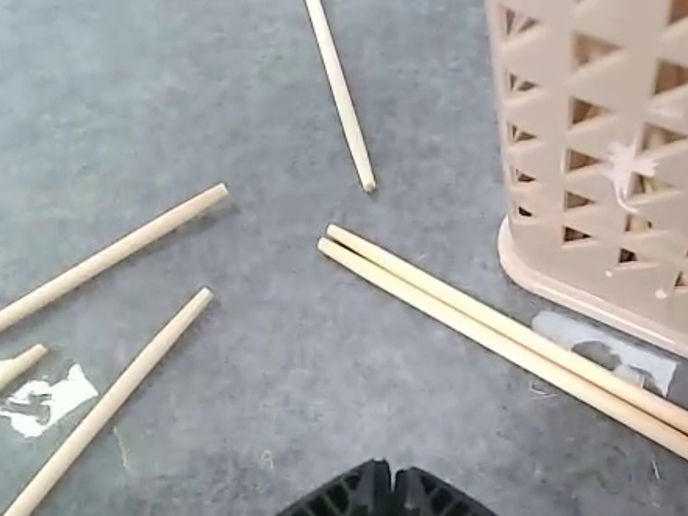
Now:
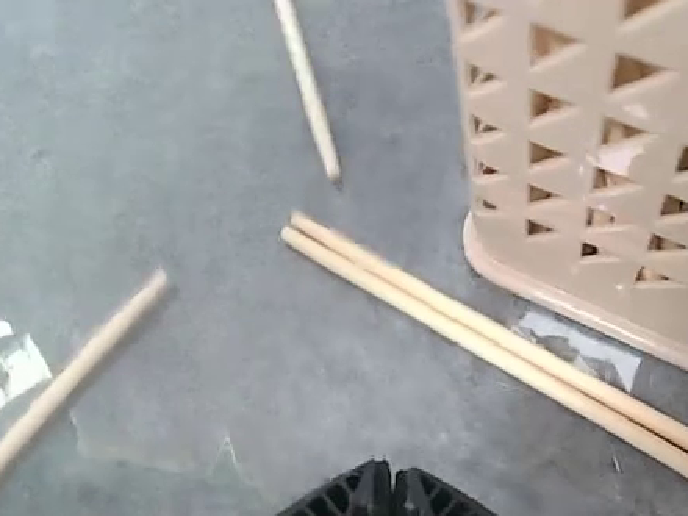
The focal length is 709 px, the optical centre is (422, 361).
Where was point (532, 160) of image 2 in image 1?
[570, 167]
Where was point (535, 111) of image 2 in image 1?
[574, 119]
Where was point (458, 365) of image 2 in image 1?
[497, 373]
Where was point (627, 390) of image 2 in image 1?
[664, 395]
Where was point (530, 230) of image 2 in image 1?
[567, 237]
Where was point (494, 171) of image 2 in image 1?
[531, 178]
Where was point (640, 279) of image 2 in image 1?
[679, 284]
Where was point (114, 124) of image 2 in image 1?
[155, 138]
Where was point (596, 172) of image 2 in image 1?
[635, 178]
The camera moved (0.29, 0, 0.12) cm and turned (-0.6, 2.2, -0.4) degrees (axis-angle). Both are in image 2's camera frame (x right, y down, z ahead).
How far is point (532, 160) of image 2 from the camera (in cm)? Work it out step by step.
Match in image 1: (570, 167)
Lens distortion: small
Corrected for the turn = (570, 167) rotated by (0.6, -2.2, 0.4) degrees = (544, 161)
Parallax in x = 544 − 532 = 12 px
Pixels from centre = 544 − 422 = 122 px
Depth = (focal length × move right − pixels from centre × move ahead) ÷ parallax = (709 × 0.29 − 122 × 0.12) ÷ 12 = (205.61 − 14.64) ÷ 12 = 190.97 ÷ 12 = 15.9 cm
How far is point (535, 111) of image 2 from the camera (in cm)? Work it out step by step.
Match in image 1: (574, 119)
Lens distortion: small
Corrected for the turn = (574, 119) rotated by (0.6, -2.2, 0.4) degrees = (548, 114)
Parallax in x = 548 − 535 = 13 px
Pixels from centre = 548 − 422 = 126 px
Depth = (focal length × move right − pixels from centre × move ahead) ÷ parallax = (709 × 0.29 − 126 × 0.12) ÷ 13 = (205.61 − 15.12) ÷ 13 = 190.49 ÷ 13 = 14.7 cm
